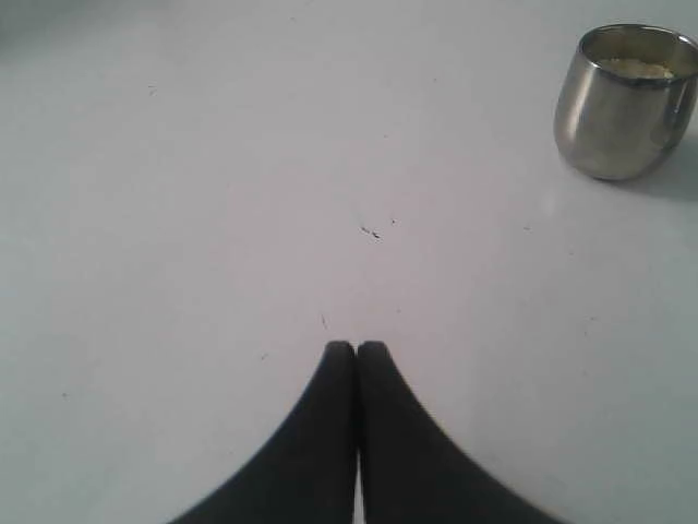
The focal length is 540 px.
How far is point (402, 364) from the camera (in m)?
0.250
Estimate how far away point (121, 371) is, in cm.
25.5
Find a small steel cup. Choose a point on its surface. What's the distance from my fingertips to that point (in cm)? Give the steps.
Where the fingertips would meet: at (354, 381), depth ≈ 12.0 cm
Small steel cup: at (618, 122), depth ≈ 30.0 cm
Forward = object depth − fingertip depth = 30.0 − 12.0 = 18.0 cm
Right of the fingertips ≈ 14.9 cm
Down from the fingertips ≈ -9.5 cm
Total distance = √(forward² + right² + down²) = √(18.0² + 14.9² + (-9.5)²) = 25.2 cm
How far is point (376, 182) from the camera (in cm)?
34.8
